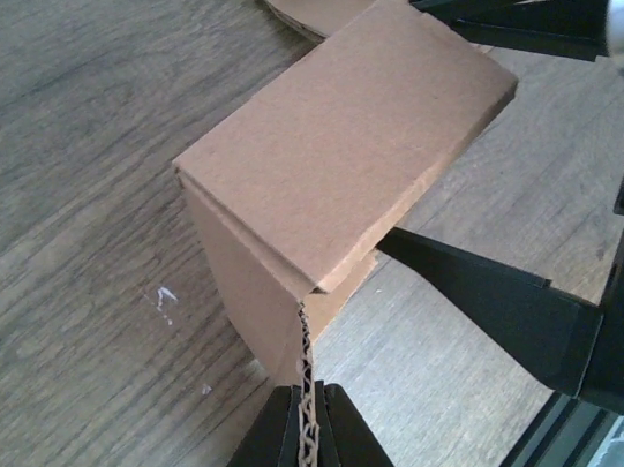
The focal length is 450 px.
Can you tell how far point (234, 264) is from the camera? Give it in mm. Roughly 133mm from the viewpoint.
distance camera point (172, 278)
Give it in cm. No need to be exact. 28cm or so.
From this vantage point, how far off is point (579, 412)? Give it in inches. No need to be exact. Somewhere near 14in.
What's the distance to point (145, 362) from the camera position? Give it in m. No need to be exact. Close to 0.27m.
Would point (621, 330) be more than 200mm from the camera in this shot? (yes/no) No.
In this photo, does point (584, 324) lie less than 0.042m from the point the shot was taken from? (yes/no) No.
